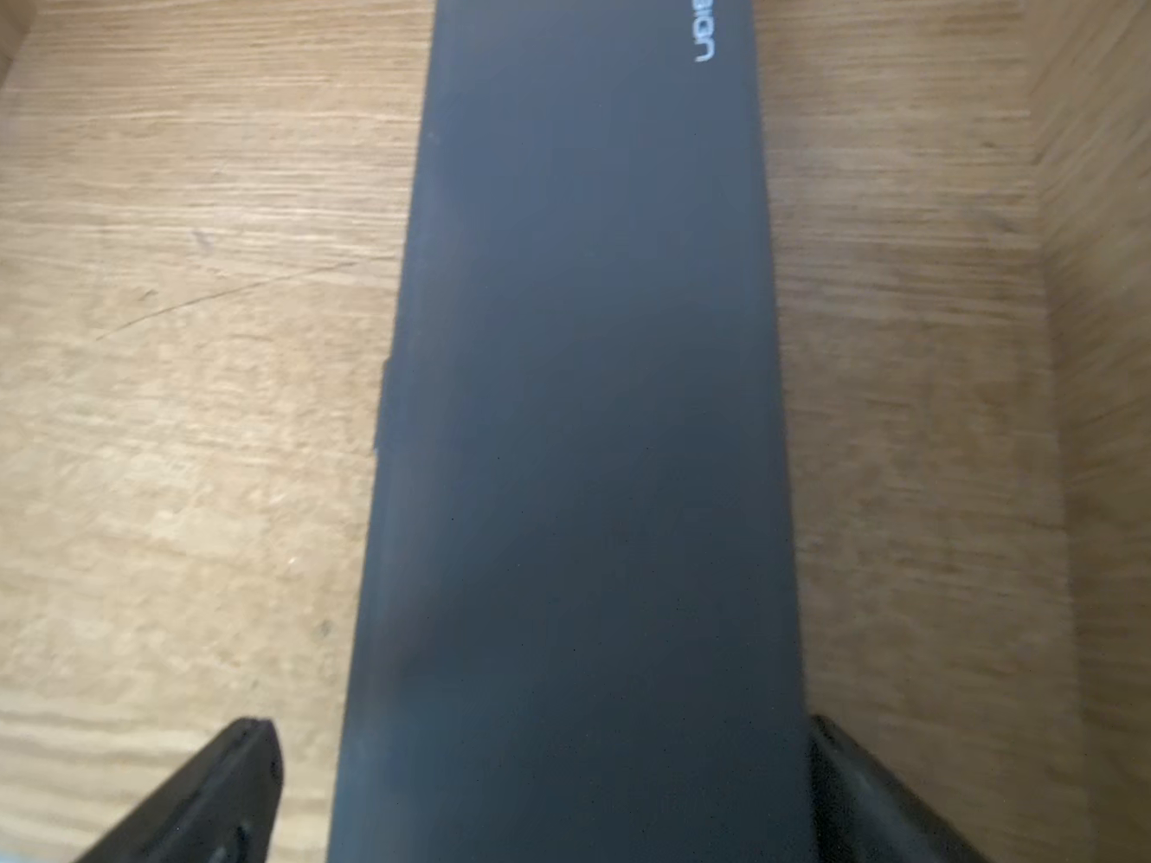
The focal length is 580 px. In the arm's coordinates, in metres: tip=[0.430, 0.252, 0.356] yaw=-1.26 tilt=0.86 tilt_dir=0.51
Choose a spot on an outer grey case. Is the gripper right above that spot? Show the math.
Outer grey case: at (572, 758)
Going straight down, the gripper lands at: (537, 749)
Error right in the image ≈ 0.008 m
Error up in the image ≈ 0.001 m
Image right, in the arm's axes = (cos(yaw), sin(yaw)) = (cos(-1.26), sin(-1.26)) = (0.306, -0.952)
Image up, in the arm's axes = (-sin(yaw), cos(yaw)) = (0.952, 0.306)
Move = error right · image right + error up · image up = 0.008 · (0.306, -0.952) + 0.001 · (0.952, 0.306) = (0.003, -0.007) m
Goal = tip + move = (0.430, 0.252) + (0.003, -0.007) = (0.433, 0.245) m
Length of the move = √(0.003² + (-0.007)²) = 0.008 m
Lined up (within 0.02 m)? 0.008 < 0.02, so yes
